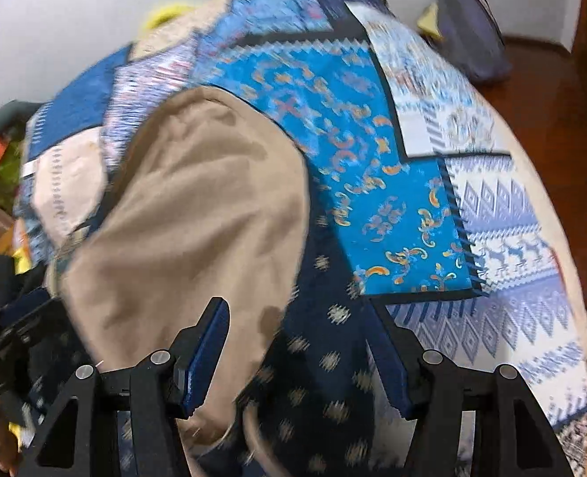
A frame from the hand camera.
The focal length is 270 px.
Give the depth of the spot at (457, 119) relative to the camera.
~0.208 meters
Quick one: depth of the spot at (211, 216)?
~0.167 meters
Answer this for the image: the spot at (306, 331) closer to the camera than the spot at (242, 17)?
Yep
Say how far the spot at (174, 184) is from the spot at (242, 17).
~0.285 meters
I'm trying to figure out if the spot at (159, 37) or the spot at (174, 184) is closer to the camera. Which?
The spot at (174, 184)
the depth at the spot at (301, 274)?
~0.158 meters
I'm wondering how far the spot at (159, 37) is from the spot at (211, 216).
~0.446 meters
How far would I have to move to get from the spot at (301, 274) to the spot at (457, 119) in a straight line?
~0.208 meters
